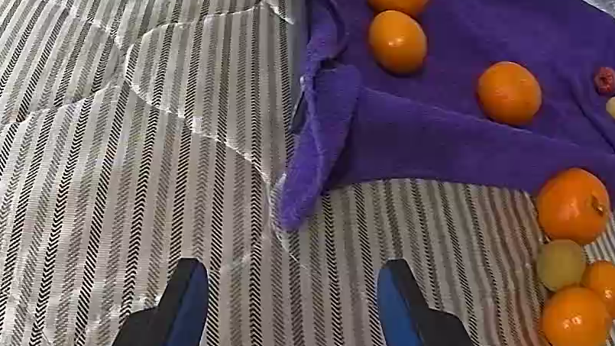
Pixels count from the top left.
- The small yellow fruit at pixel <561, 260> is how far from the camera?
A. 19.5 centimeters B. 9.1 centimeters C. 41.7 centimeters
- A
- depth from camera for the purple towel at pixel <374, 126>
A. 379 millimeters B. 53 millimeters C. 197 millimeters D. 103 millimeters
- C
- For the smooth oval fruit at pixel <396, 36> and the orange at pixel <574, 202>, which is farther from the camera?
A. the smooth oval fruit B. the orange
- A
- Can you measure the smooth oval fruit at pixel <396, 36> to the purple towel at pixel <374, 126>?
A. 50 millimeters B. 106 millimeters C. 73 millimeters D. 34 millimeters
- C
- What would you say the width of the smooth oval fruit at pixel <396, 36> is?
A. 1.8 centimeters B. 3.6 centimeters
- B
